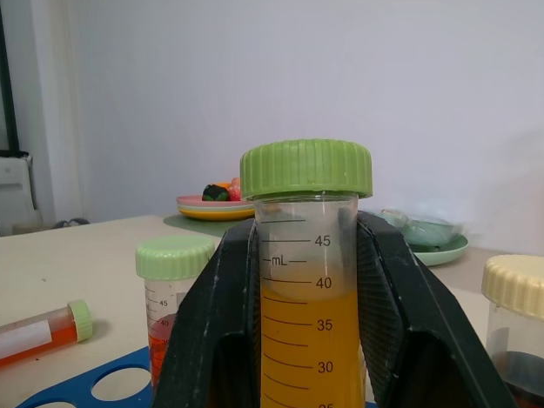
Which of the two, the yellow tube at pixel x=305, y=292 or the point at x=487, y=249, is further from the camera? The point at x=487, y=249
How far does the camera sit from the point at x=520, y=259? 123 millimetres
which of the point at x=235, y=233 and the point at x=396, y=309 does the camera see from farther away The point at x=235, y=233
